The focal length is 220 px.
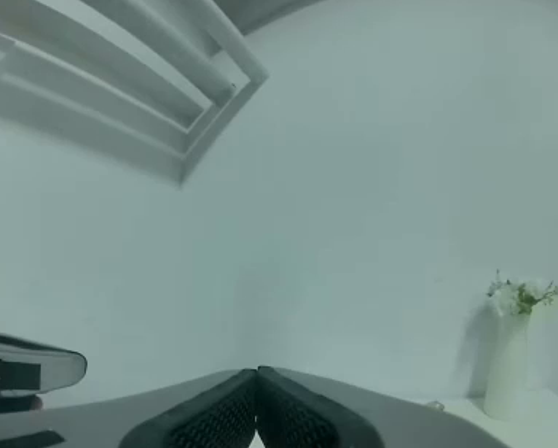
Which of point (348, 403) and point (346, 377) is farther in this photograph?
point (346, 377)

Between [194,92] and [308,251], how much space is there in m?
1.038

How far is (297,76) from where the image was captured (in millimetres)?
895

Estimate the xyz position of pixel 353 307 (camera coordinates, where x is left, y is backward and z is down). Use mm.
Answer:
(-217, -589, 233)

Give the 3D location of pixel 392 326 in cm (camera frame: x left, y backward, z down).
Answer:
(-31.7, -52.9, 26.9)

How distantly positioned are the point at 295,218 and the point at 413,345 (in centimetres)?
52.0

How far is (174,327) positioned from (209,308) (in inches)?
9.74

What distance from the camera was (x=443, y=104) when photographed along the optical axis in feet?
1.978

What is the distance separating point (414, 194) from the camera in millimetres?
591

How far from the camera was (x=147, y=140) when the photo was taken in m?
0.947

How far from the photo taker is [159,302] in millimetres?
881

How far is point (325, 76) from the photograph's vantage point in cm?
83.0

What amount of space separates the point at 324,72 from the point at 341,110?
23.2 cm

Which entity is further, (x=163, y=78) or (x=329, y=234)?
(x=163, y=78)

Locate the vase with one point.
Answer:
[509, 356]

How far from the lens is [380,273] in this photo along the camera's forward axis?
58.2 cm

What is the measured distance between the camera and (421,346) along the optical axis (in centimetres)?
47.9

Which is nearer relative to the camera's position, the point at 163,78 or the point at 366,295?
the point at 366,295
